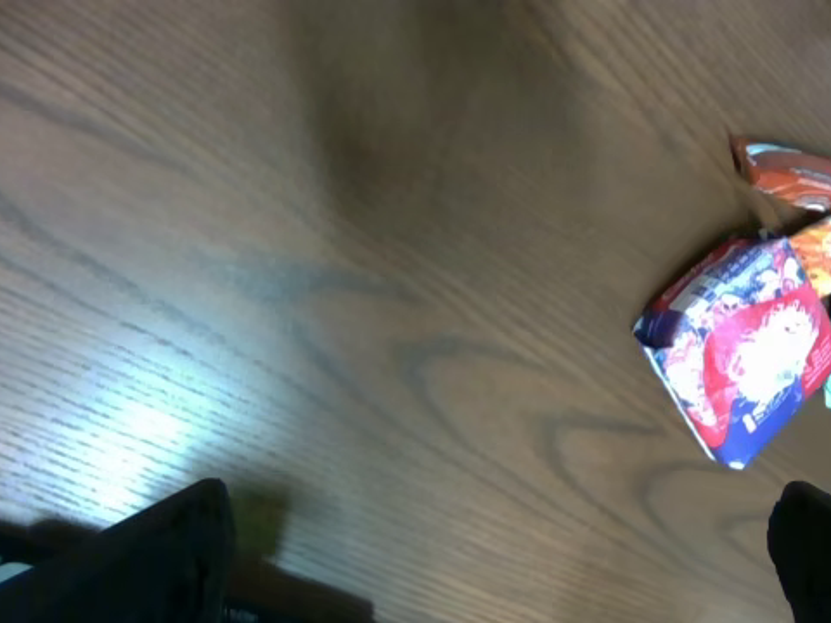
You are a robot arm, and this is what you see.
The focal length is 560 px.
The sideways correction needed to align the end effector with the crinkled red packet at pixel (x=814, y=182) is 234 millimeters to the right.
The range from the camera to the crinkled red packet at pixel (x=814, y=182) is 417 millimeters.
